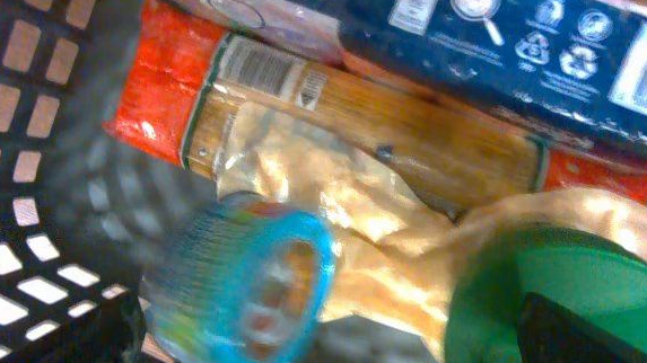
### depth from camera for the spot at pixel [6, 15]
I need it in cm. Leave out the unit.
18.4

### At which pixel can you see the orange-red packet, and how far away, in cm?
[314, 100], 19.3 centimeters

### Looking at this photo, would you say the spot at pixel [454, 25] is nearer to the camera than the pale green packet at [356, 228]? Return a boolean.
No pale green packet visible.

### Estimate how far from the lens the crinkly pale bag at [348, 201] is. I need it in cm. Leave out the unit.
18.5

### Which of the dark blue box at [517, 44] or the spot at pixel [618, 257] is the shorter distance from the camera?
spot at pixel [618, 257]

